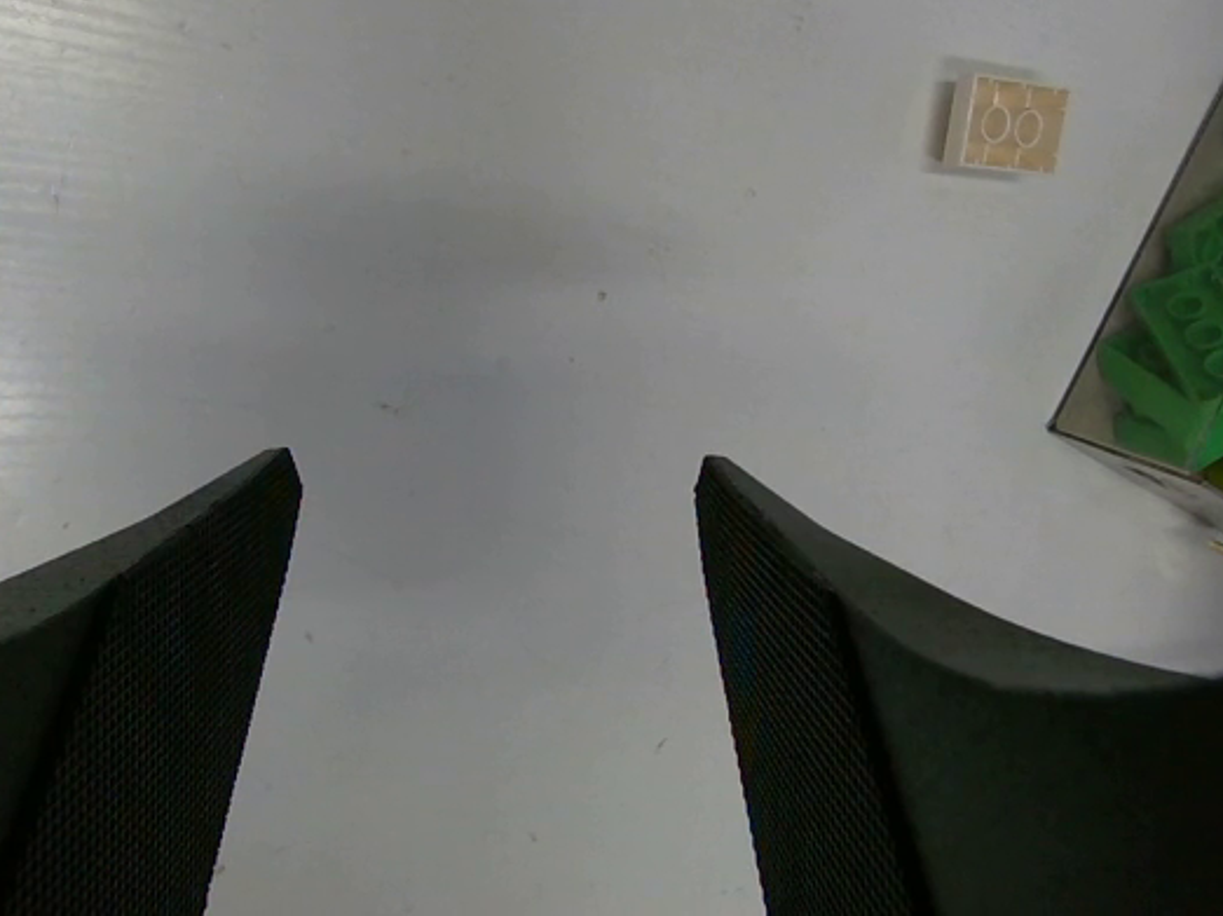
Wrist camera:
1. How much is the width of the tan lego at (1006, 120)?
31 millimetres.
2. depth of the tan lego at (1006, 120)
317 millimetres.
